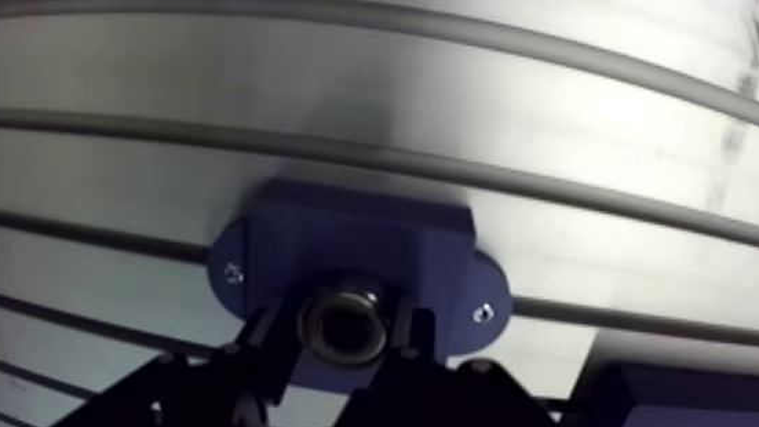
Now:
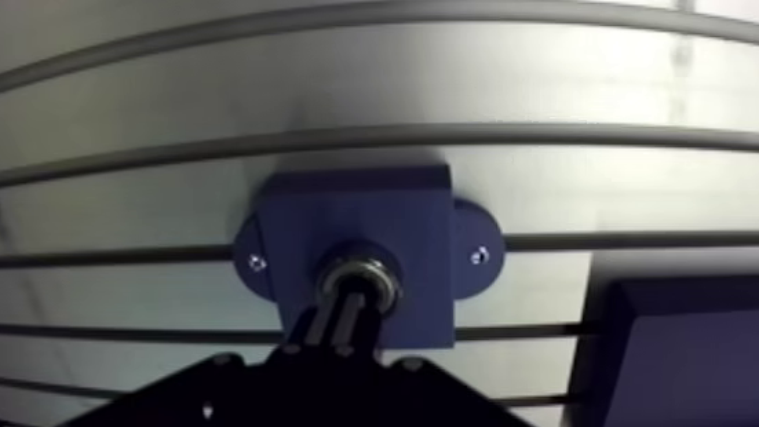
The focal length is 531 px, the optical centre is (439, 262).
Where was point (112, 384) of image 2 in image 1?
[46, 370]
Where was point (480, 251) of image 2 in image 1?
[483, 308]
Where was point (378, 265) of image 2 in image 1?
[373, 302]
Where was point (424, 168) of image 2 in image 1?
[444, 207]
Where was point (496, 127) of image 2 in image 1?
[528, 178]
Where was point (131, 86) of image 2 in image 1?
[137, 44]
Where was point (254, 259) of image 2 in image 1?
[230, 269]
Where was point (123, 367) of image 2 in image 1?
[61, 354]
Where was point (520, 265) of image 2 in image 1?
[521, 330]
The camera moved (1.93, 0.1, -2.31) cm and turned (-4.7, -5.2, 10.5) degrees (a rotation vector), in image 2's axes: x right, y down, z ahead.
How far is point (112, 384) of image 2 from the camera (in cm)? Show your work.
Match in image 1: (46, 370)
Lens distortion: too large to triangulate
Estimated depth ≈ 27.6 cm
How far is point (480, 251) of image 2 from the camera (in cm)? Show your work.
Match in image 1: (483, 308)
Lens distortion: small
Without the rotation = (483, 308) rotated by (4.7, 5.2, -10.5) degrees = (535, 252)
Disparity in x = 535 − 480 = 55 px
Pixels from centre = 535 − 439 = 96 px
Depth = (focal length × move right − pixels from centre × move ahead) ÷ disparity = (531 × 1.93 − 96 × (-2.31)) ÷ 55 = (1024.83 − (-221.76)) ÷ 55 = 1246.59 ÷ 55 = 22.7 cm
